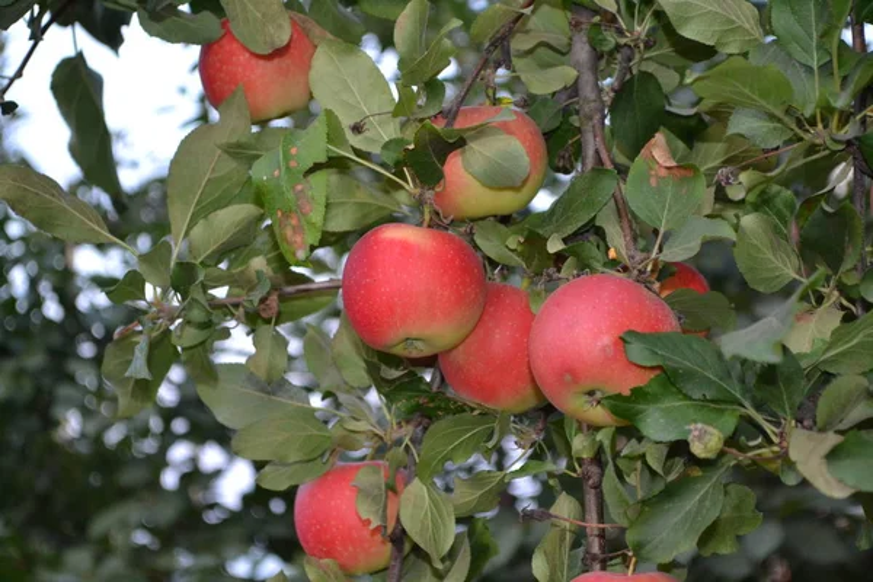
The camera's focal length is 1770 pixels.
whether the red apple @ (594, 342) is farther from the viewer than the leaf @ (207, 168)
(Y/N)
N
Which is farther out, the spot at pixel (252, 5) or the spot at pixel (699, 412)?
The spot at pixel (252, 5), I'd say.
Could you check if the spot at pixel (508, 312) is closer to the camera than 62 cm? (Y/N)
N
What distance separates the spot at pixel (216, 237) from the camera?
92.4 cm.
The red apple @ (594, 342) to the leaf @ (207, 168), how far?
About 24.9 cm apart.
